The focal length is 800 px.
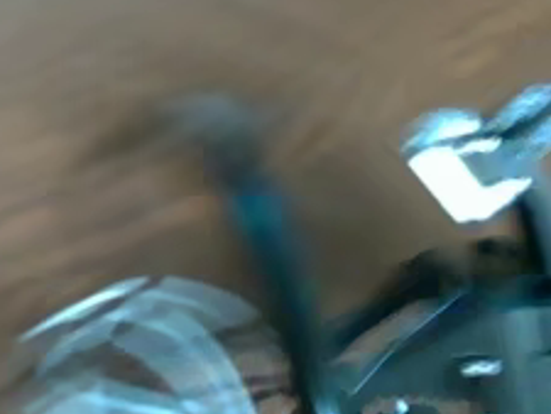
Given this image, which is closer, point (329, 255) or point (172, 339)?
point (172, 339)

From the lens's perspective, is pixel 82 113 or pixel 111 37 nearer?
pixel 82 113

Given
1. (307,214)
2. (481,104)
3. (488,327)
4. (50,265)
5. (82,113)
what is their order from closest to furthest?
1. (488,327)
2. (50,265)
3. (82,113)
4. (307,214)
5. (481,104)

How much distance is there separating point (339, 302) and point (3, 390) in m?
0.200

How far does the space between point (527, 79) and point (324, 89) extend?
25.4 centimetres

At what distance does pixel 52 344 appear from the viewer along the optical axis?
0.409 metres

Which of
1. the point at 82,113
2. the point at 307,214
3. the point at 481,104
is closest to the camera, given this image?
the point at 82,113

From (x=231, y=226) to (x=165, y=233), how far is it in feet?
0.143

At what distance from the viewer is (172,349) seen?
43.6cm

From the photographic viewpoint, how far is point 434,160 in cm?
28.4

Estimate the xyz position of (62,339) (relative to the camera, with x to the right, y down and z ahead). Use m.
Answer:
(-0.104, 0.065, 0.413)

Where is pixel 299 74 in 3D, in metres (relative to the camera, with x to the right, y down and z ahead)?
(0.020, -0.100, 0.597)

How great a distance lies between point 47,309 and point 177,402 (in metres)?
0.081

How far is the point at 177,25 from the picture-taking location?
56.7 cm

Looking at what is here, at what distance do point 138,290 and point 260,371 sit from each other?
8.1 centimetres

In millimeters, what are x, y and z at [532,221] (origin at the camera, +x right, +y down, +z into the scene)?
(95, 6, 287)

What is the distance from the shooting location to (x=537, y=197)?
28.5cm

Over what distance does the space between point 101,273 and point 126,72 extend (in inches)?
5.76

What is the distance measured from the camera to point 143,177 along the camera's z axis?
48.5cm

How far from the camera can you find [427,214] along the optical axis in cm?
57.9

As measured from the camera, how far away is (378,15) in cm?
68.6

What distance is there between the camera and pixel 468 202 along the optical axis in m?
0.285
